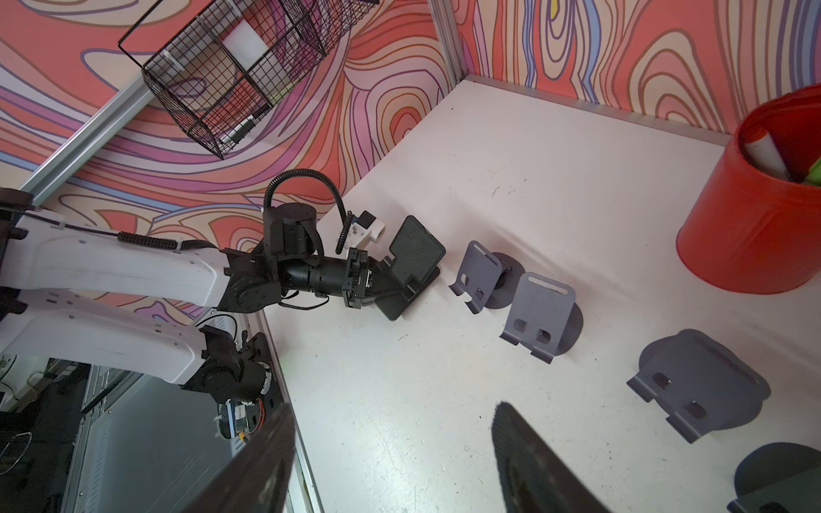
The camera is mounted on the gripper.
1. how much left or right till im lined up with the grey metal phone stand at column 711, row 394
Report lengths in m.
right by 0.264 m
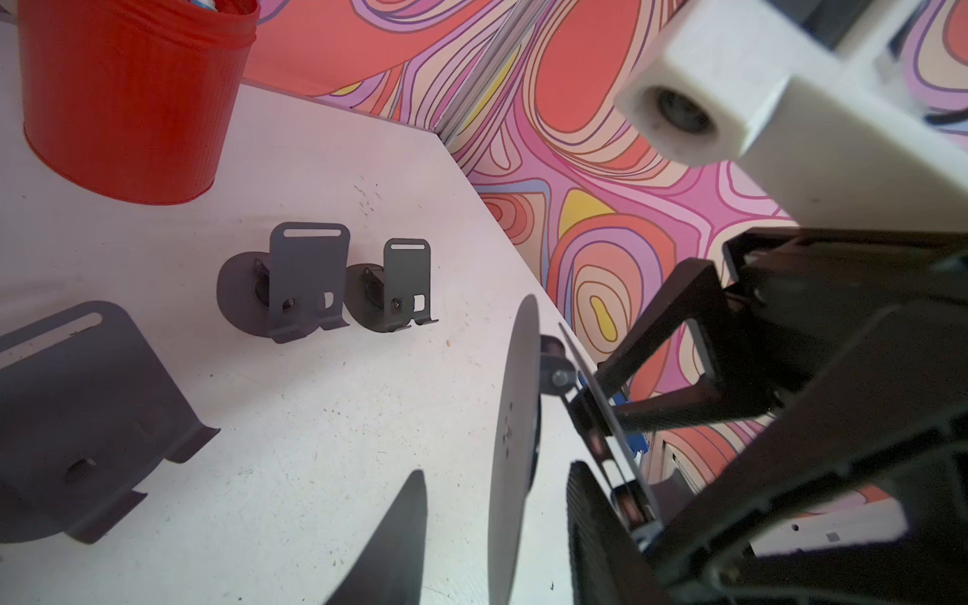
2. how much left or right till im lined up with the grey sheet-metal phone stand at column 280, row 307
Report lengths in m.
left by 0.153 m
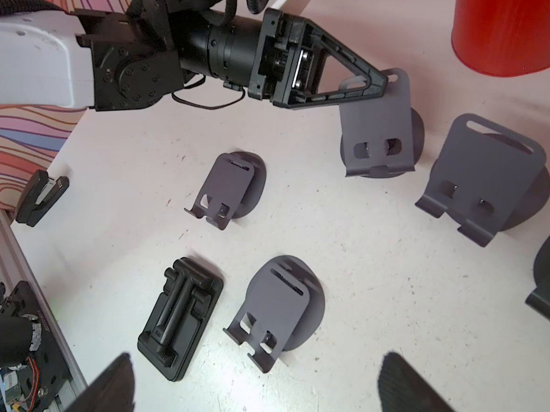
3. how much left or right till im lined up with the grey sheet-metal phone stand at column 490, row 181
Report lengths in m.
right by 0.167 m
